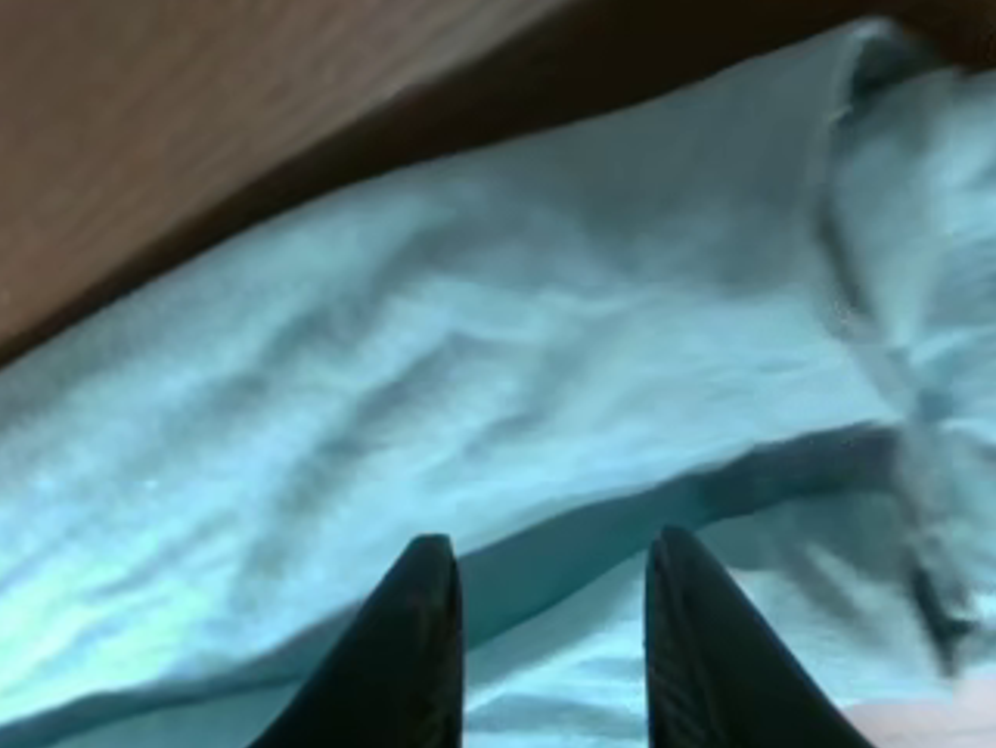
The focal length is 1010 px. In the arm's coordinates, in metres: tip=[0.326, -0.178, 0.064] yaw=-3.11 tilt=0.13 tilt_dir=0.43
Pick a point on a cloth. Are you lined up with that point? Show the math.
Cloth: pixel (746, 311)
Spot straight below the gripper: (597, 289)
Gap right in the picture ≈ 0.021 m
Gap up in the picture ≈ 0.000 m
Picture right, in the arm's axes = (cos(yaw), sin(yaw)) = (cos(-3.11), sin(-3.11)) = (-1.000, -0.032)
Picture up, in the arm's axes = (-sin(yaw), cos(yaw)) = (0.032, -1.000)
Move = gap right × picture right + gap up × picture up = 0.021 × (-1.000, -0.032) + 0.000 × (0.032, -1.000) = (-0.021, -0.001) m
Target = tip + move = (0.326, -0.178) + (-0.021, -0.001) = (0.305, -0.179) m
Length of the move = √((-0.021)² + (-0.001)²) = 0.021 m
Lined up (within 0.02 m)? 0.021 ≥ 0.02, so no
